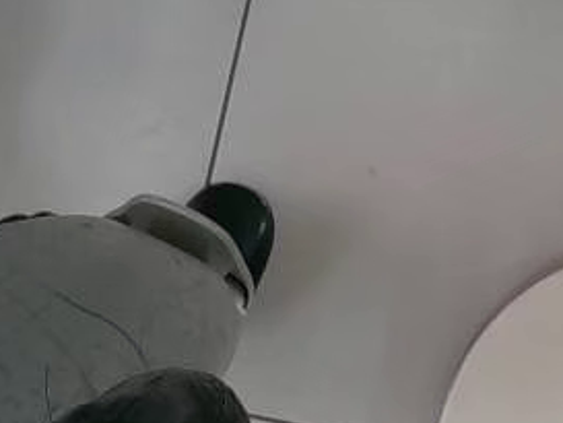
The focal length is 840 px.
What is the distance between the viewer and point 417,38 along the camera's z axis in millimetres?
610

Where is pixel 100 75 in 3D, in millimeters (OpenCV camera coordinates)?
(-120, -90, 609)

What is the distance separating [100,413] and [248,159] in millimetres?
534

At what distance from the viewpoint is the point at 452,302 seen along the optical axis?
61.1cm

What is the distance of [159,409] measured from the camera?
8.4cm

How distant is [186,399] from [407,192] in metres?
0.533

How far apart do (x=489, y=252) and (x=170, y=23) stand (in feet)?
0.910

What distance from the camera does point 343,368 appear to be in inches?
24.34

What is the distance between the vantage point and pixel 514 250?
2.002 feet

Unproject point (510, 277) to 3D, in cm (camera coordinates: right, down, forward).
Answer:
(17.2, 4.9, 61.0)

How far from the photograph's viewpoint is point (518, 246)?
610mm

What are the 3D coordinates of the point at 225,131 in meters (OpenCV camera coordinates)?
(-0.037, -0.055, 0.613)

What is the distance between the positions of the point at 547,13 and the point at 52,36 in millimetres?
347

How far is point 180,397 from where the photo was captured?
90 millimetres

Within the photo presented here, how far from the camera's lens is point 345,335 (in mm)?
617

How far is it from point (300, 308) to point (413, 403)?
113 mm

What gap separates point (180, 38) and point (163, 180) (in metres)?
0.098

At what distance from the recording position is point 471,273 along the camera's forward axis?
61.1cm
